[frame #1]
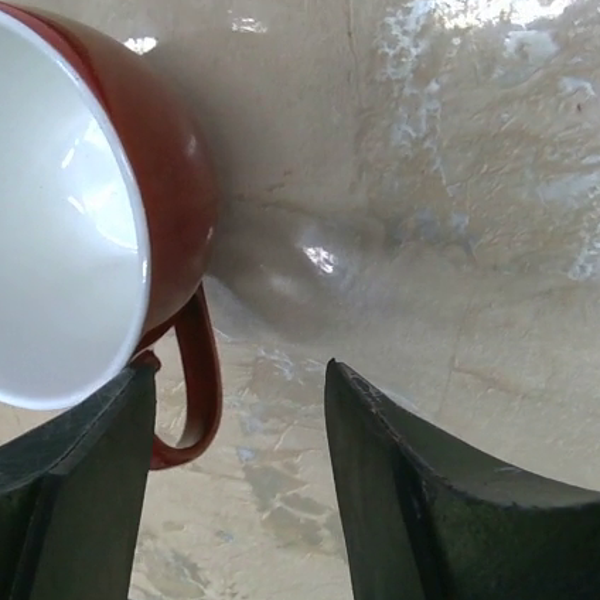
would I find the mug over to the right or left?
left
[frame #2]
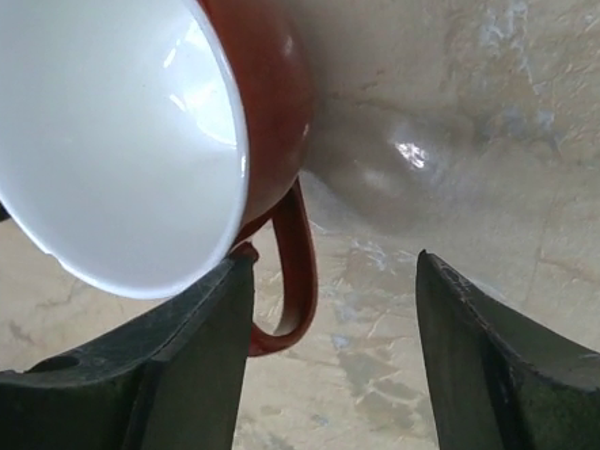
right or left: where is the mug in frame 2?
left
